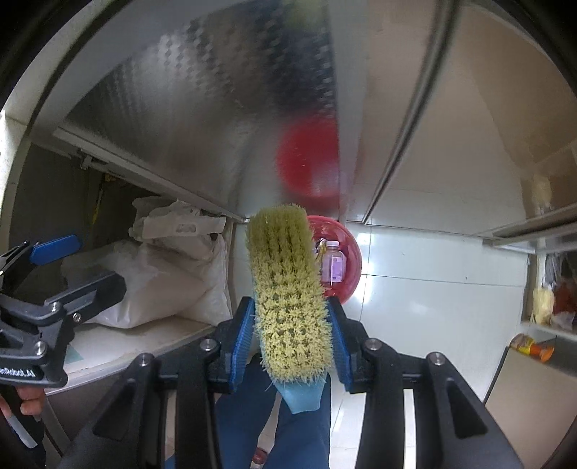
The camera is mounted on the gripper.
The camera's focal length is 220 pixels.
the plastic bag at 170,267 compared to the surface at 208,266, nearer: plastic bag at 170,267
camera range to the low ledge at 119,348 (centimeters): 31.2
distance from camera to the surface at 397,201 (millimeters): 380
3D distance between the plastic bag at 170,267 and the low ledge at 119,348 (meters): 0.255
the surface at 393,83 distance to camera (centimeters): 10.8
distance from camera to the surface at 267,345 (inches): 3.5
